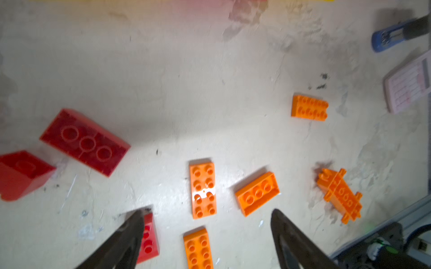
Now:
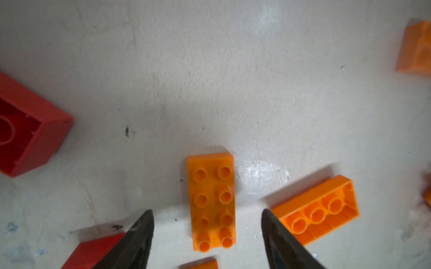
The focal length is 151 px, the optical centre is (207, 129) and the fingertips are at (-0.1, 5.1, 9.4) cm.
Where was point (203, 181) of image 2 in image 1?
[199, 177]
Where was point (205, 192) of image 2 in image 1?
[200, 183]
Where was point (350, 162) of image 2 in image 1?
[275, 164]
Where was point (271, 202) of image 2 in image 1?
[235, 188]
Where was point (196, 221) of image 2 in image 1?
[195, 200]
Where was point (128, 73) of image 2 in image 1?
[159, 122]
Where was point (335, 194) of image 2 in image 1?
[266, 181]
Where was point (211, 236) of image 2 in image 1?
[203, 209]
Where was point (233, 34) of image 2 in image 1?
[211, 101]
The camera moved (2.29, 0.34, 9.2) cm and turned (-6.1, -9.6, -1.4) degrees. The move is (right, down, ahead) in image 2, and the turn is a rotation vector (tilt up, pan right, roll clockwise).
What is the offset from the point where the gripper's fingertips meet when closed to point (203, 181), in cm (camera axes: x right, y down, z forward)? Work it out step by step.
In image 1: (199, 177)
Lens distortion: small, but non-square pixels can throw off triangulation
Depth by eye: about 9.8 cm
Right of the camera: about -0.2 cm
Down from the camera: about 3.2 cm
From the fingertips = (right, down, depth) - fingertips = (-0.2, 3.2, 9.8) - (-0.1, 5.1, 9.4) = (-0.1, -1.9, 0.4) cm
Would closing now pinch that exact spot? maybe
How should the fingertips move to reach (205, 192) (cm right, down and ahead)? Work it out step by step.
In image 1: (200, 183)
Lens distortion: small, but non-square pixels can throw off triangulation
Depth by eye: about 10.1 cm
Right of the camera: about -0.1 cm
Down from the camera: about 3.9 cm
From the fingertips = (right, down, depth) - fingertips = (-0.1, 3.9, 10.1) - (-0.1, 5.1, 9.4) = (0.0, -1.2, 0.7) cm
Would closing now pinch that exact spot? maybe
